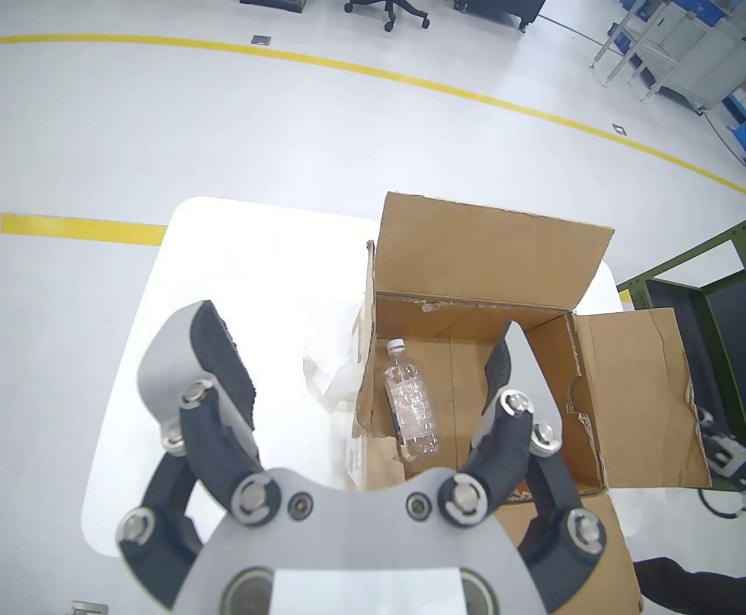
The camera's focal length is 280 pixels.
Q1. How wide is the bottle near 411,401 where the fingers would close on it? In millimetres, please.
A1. 62 mm

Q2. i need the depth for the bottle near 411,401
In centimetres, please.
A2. Approximately 41.8 cm.

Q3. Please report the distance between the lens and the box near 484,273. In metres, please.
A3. 0.353 m.

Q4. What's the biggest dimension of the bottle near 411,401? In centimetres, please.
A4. around 17.5 cm

